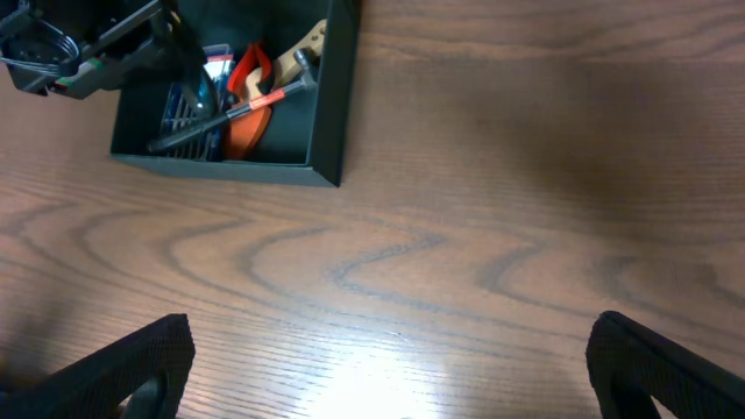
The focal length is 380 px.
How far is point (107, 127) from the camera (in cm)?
43.8
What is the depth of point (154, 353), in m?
0.078
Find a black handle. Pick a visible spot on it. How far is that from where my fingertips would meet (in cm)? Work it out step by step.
Where the fingertips would meet: at (368, 346), depth ≈ 9.5 cm
Black handle: at (190, 133), depth ≈ 35.7 cm
Forward = object depth - fingertip depth = 35.7 - 9.5 = 26.2 cm
Right of the fingertips ≈ -17.0 cm
Down from the fingertips ≈ -10.6 cm
Total distance = √(forward² + right² + down²) = √(26.2² + (-17.0)² + (-10.6)²) = 33.0 cm
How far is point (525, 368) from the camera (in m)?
0.313
